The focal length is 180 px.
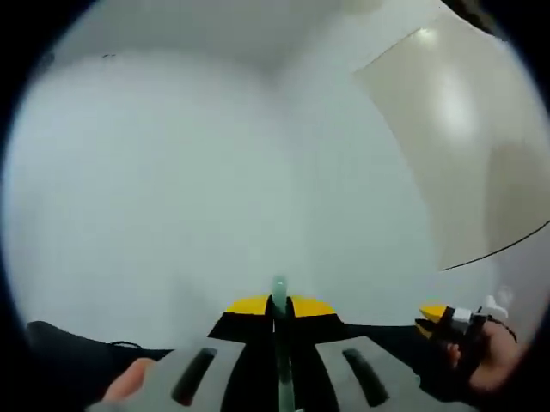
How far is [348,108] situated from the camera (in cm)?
59.0

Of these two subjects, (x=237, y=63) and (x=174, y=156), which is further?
(x=237, y=63)

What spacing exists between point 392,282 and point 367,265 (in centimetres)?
10.5

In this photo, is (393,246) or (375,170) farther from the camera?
(375,170)

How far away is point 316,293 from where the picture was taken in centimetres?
69.1

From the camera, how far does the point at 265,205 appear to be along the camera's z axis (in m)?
0.73

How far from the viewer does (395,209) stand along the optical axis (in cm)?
44.7

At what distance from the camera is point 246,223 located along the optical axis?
2.187 ft

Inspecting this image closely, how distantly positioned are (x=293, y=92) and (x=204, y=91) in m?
0.51

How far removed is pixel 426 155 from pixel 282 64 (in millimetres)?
1215

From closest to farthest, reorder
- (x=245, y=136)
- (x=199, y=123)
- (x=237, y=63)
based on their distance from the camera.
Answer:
(x=199, y=123) → (x=245, y=136) → (x=237, y=63)

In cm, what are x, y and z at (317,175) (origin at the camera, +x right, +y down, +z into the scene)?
(15.5, -15.0, 73.5)

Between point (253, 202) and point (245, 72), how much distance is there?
0.97m

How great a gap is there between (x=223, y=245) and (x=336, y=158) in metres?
0.52

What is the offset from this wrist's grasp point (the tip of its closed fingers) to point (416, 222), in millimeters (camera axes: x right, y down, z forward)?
(369, -21, 264)

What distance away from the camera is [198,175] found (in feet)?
2.05

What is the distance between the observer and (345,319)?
55.0cm

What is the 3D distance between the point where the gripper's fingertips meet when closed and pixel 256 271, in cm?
53.6

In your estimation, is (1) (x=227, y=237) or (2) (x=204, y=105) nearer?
(1) (x=227, y=237)

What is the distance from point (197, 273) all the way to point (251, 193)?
369mm

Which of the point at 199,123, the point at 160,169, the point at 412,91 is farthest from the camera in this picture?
the point at 199,123

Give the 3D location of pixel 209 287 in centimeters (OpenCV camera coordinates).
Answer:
(-23.2, 24.9, 52.4)

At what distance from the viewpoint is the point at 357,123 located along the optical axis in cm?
55.7

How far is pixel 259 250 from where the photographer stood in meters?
0.66

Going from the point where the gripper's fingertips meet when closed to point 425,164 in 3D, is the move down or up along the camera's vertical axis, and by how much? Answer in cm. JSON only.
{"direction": "up", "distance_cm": 17.8}

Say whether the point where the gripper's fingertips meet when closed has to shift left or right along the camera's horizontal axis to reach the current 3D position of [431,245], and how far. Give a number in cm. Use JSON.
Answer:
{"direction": "right", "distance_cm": 39.5}

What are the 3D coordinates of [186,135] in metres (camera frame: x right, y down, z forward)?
(-0.391, -0.320, 0.639)
